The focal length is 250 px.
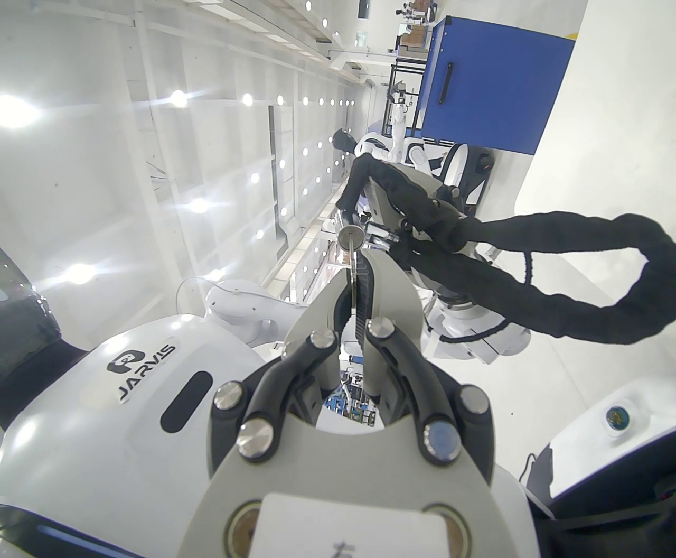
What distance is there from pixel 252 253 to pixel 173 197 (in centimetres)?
187.8

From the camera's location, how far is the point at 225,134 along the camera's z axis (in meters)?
3.97

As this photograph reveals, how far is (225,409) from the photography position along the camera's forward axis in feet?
0.22

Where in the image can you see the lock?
(350, 236)

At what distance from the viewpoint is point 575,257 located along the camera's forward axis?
376mm

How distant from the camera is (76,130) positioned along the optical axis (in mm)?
2274

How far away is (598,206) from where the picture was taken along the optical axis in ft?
1.14

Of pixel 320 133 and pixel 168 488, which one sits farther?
pixel 320 133

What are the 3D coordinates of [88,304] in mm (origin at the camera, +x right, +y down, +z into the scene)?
(-2706, 405, 2599)

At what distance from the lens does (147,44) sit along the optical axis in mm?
2688

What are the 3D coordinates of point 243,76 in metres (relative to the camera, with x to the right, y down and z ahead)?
(-1.570, -3.189, 4.100)

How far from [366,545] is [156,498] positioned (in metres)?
0.28

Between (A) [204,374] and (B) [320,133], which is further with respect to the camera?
(B) [320,133]

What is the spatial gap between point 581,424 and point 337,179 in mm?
6870

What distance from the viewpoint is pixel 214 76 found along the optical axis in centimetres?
358.5

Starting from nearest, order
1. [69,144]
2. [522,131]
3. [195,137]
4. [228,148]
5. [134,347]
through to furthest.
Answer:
[134,347]
[522,131]
[69,144]
[195,137]
[228,148]

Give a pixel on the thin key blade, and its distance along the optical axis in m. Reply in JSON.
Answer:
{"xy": [353, 279], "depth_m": 0.118}

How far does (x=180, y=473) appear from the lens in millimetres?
222

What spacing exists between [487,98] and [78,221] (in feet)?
11.69
